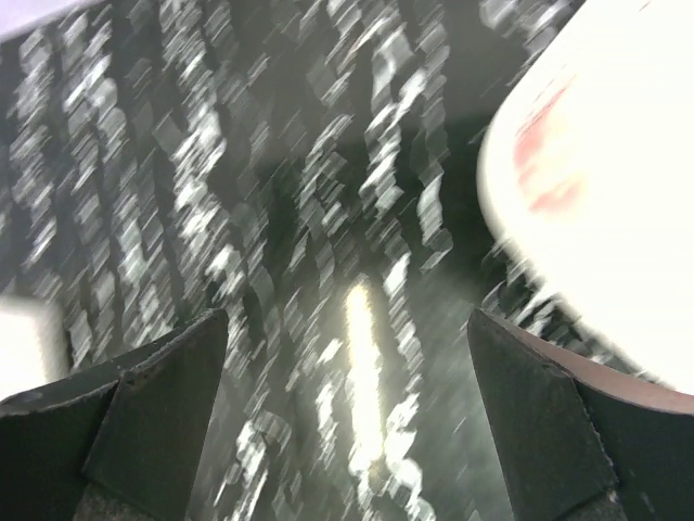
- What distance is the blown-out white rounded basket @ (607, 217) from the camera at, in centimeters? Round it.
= 31
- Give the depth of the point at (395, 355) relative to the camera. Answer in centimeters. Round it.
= 39
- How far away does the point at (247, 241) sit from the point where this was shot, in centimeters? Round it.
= 43
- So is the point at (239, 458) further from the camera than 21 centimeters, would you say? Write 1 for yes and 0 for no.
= 1
